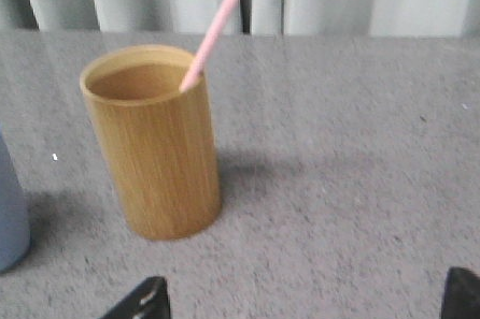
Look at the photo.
Input: narrower than 6 inches, the tall tan bamboo cylinder?
Output: Yes.
Input: How long is the tall tan bamboo cylinder in reality? Answer in inches.
Output: End to end, the tall tan bamboo cylinder spans about 5.8 inches.
Input: Please report the distance between the lens and the tall tan bamboo cylinder. Answer in inches.
Output: The estimated depth of the tall tan bamboo cylinder from the camera is 13.7 inches.
